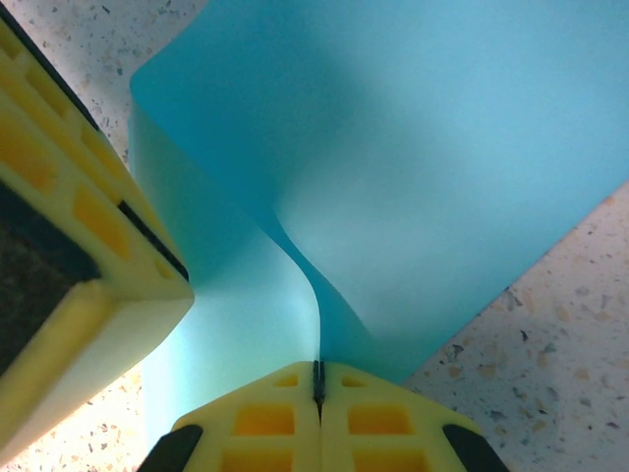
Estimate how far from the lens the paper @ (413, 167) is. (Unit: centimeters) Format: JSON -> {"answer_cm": 8.6}
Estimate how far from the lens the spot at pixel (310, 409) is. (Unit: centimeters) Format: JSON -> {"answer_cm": 6.8}
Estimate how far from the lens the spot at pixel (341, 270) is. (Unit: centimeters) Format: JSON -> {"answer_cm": 9.2}
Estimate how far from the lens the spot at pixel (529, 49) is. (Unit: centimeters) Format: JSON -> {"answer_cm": 7.9}
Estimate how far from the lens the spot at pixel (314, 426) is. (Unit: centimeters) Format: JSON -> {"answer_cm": 6.3}
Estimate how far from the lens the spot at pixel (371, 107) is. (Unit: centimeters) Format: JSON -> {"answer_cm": 8.8}
